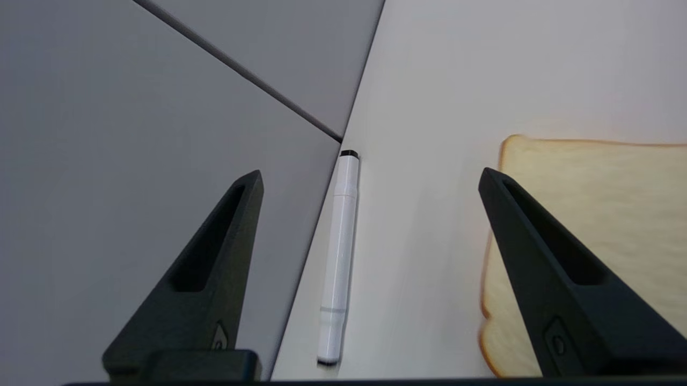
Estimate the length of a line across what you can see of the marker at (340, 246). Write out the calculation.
Real span ~ 16.1 cm
Edge pixels: (327, 365), (351, 150)
Apparent span = sqrt((351 - 327)**2 + (365 - 150)**2) = 216 px
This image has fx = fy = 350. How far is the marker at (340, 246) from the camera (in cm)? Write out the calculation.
Distance from the camera = focal length * real span / apparent span = 350 * 16.1 / 216 = 26.1 cm
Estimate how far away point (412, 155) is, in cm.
25.5
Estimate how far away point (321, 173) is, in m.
0.288
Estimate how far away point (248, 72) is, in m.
0.217
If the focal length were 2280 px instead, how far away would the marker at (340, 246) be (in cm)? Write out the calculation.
Distance from the camera = focal length * real span / apparent span = 2280 * 16.1 / 216 = 169.9 cm
